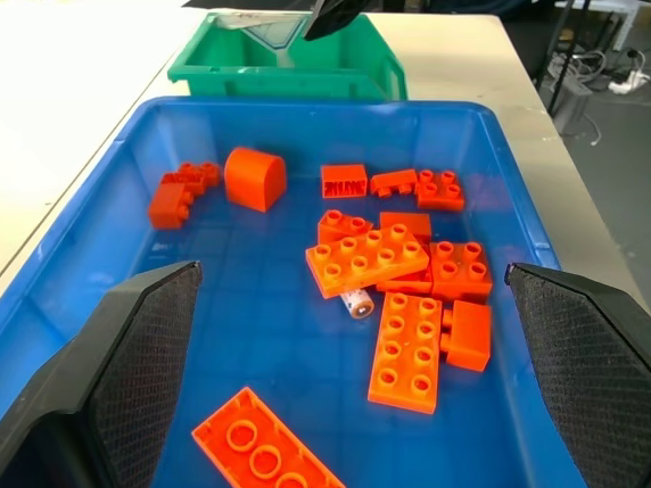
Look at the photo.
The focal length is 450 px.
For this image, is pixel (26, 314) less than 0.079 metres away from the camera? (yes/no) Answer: No
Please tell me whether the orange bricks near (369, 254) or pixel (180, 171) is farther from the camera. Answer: pixel (180, 171)
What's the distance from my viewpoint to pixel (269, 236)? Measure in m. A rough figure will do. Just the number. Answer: 0.28
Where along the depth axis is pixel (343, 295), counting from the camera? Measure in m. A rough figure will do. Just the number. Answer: 0.23
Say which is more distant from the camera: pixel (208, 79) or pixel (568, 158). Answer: pixel (568, 158)
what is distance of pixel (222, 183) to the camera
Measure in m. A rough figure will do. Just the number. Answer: 0.31
